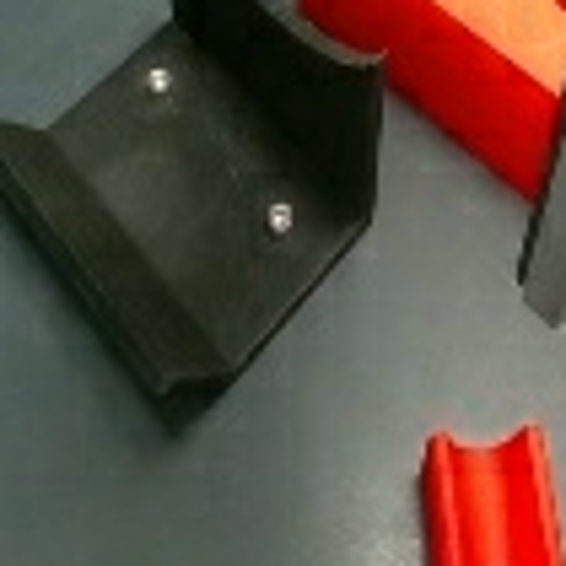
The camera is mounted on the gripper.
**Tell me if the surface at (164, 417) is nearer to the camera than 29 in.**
yes

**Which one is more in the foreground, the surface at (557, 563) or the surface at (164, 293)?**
the surface at (557, 563)

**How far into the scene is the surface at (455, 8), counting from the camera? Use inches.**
12.6 in

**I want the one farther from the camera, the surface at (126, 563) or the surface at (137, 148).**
the surface at (137, 148)

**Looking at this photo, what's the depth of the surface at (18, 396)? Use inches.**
12.5 in

